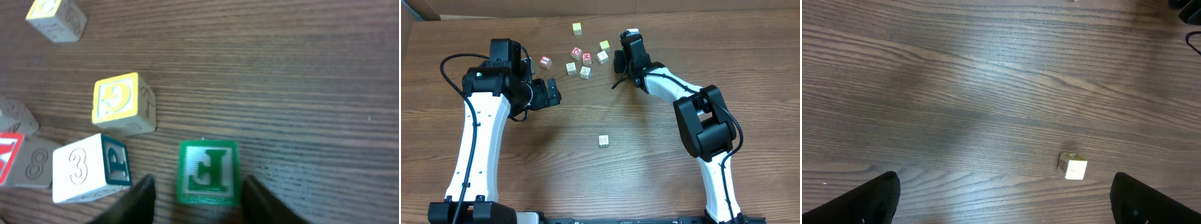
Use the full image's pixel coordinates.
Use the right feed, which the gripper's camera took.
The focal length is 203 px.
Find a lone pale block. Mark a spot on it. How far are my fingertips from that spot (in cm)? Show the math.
Where the fingertips would meet: pixel (1000, 184), depth ~ 9.5 cm
Lone pale block: pixel (1073, 168), depth ~ 29.6 cm
Ahead = object depth - fingertip depth = 29.6 - 9.5 = 20.1 cm
Right of the fingertips ~ 10.5 cm
Down from the fingertips ~ 4.8 cm
Distance = sqrt(ahead**2 + right**2 + down**2) = sqrt(20.1**2 + 10.5**2 + 4.8**2) = 23.2 cm
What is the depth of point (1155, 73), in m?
0.32
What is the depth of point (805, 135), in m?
0.24
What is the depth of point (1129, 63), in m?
0.31
